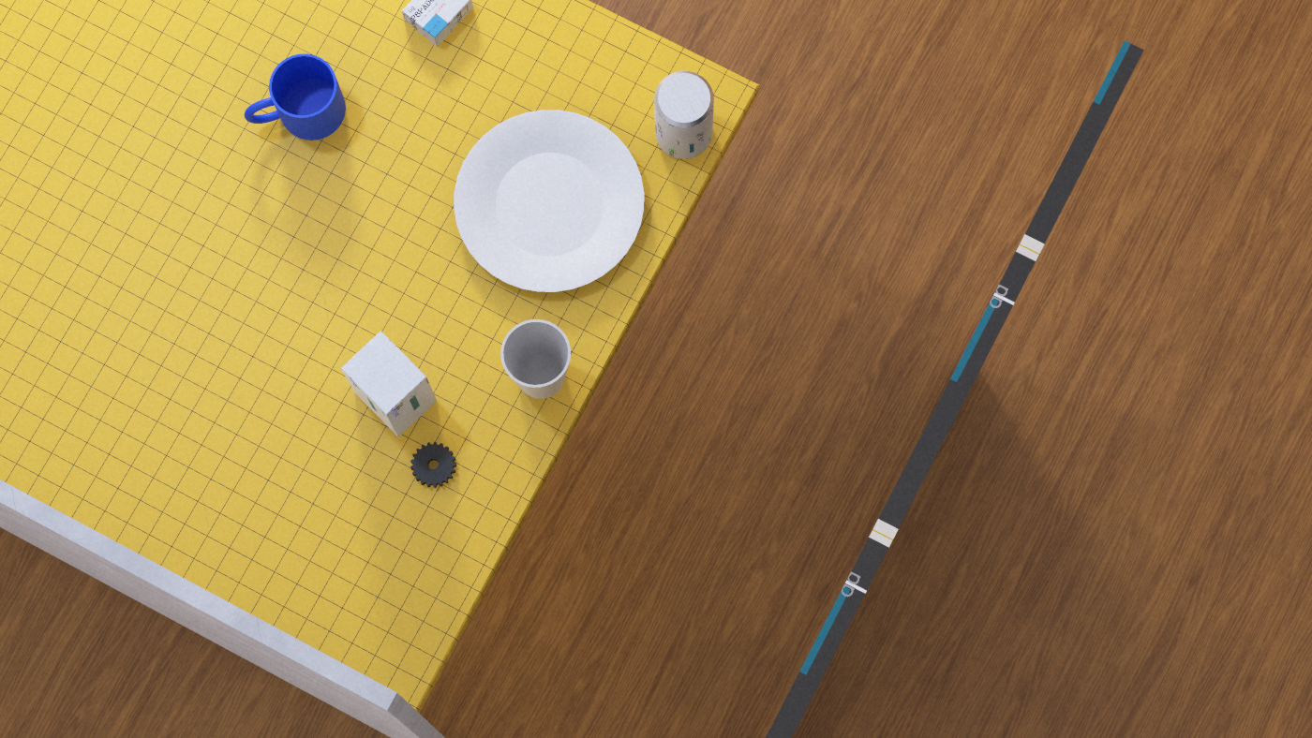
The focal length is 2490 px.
From where the picture was taken, the cup at 536,357 is about 9.2 feet away.
The can at 683,114 lies at a distance from the mug at 303,98 of about 1.5 feet.
Comparing pixel 50,681 and the mug at 303,98, the smaller distance from the camera belongs to the mug at 303,98.
In this image, the depth of the can at 683,114 is roughly 9.0 feet.
